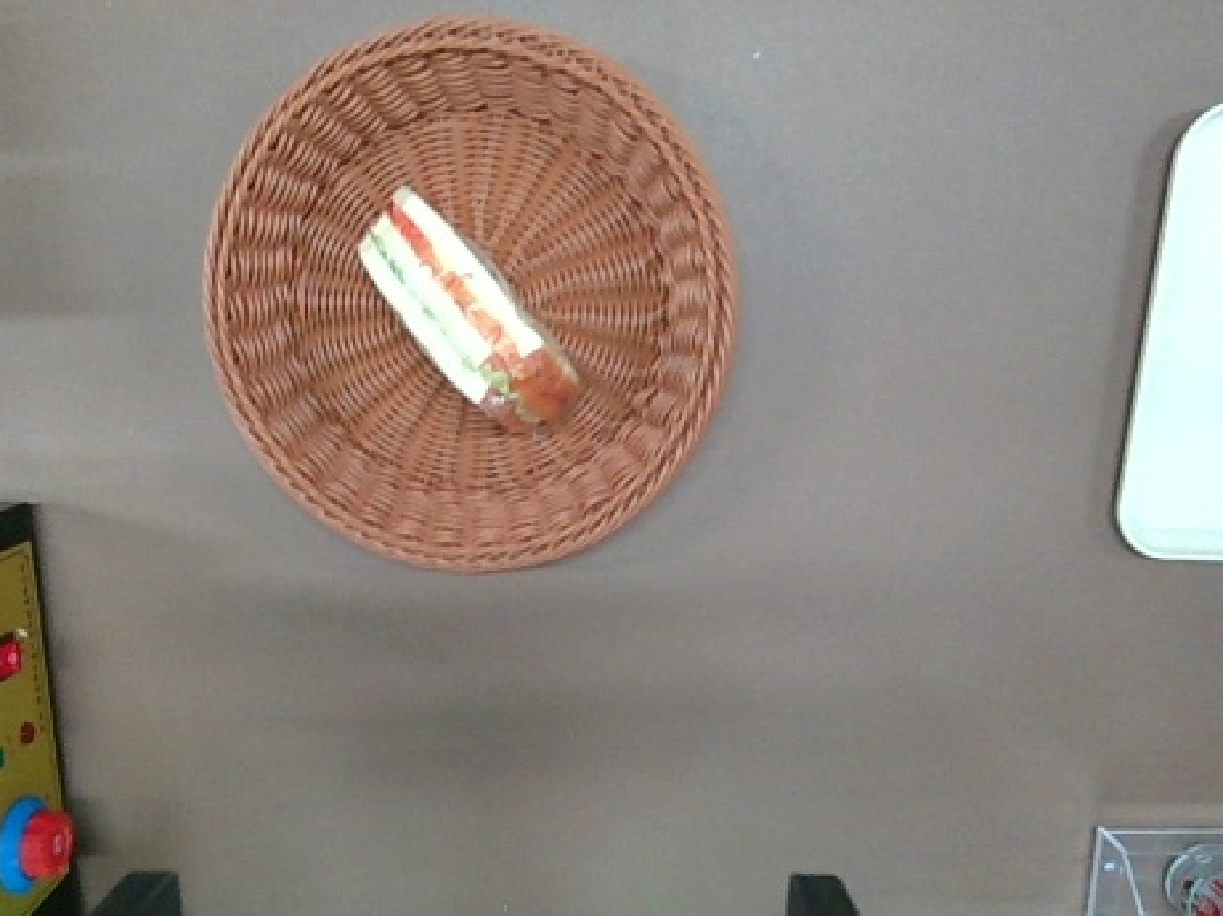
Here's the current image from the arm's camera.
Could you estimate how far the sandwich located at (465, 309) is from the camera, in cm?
52 cm

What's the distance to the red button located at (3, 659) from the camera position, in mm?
604 mm

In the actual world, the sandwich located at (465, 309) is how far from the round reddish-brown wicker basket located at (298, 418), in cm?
15 cm

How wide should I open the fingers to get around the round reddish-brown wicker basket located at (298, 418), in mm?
292 mm

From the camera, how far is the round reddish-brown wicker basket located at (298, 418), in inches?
24 in

